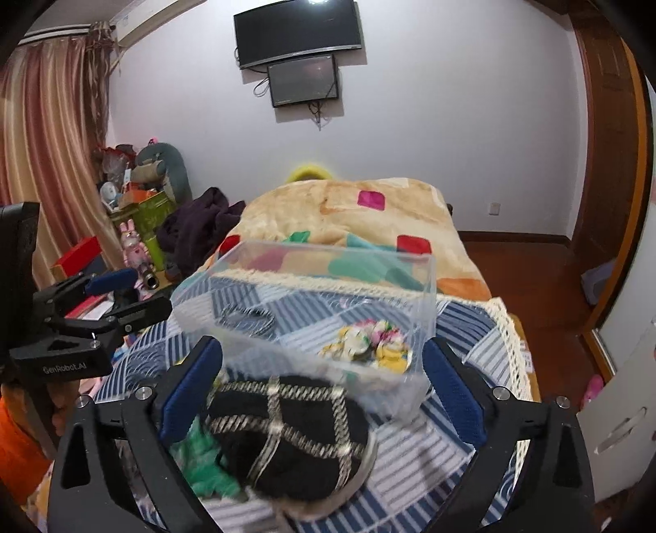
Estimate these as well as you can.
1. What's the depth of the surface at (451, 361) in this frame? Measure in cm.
About 8.1 cm
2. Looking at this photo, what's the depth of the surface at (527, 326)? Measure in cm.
About 89.7 cm
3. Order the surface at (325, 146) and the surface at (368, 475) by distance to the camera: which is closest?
The surface at (368, 475)
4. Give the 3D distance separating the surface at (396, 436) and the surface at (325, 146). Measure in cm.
About 149.9 cm
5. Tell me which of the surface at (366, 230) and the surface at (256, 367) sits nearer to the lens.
The surface at (256, 367)
